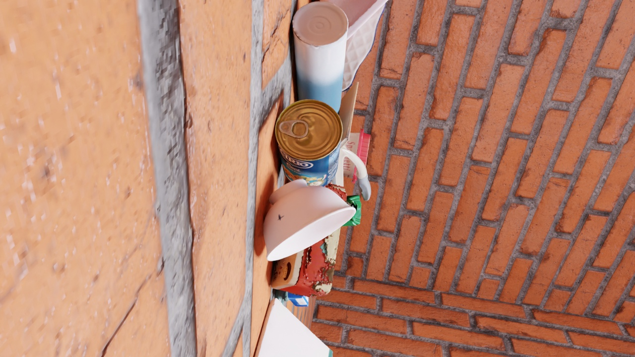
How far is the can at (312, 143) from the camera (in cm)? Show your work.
Edges: (309, 99), (310, 185)
Physical size ~ 10.5 cm
Size in the image = sqrt((310 - 309)**2 + (185 - 99)**2) = 86 px
Focal length ~ 460 px
Depth = focal length * physical size / size in the image = 460 * 10.5 / 86 = 56.2 cm
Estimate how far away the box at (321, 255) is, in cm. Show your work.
Edges: (331, 183), (312, 296)
Physical size ~ 17.2 cm
Size in the image = sqrt((331 - 312)**2 + (296 - 183)**2) = 115 px
Depth = focal length * physical size / size in the image = 460 * 17.2 / 115 = 68.8 cm
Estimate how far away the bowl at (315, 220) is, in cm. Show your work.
Edges: (266, 259), (354, 208)
Physical size ~ 12.0 cm
Size in the image = sqrt((354 - 266)**2 + (259 - 208)**2) = 102 px
Depth = focal length * physical size / size in the image = 460 * 12.0 / 102 = 54.1 cm
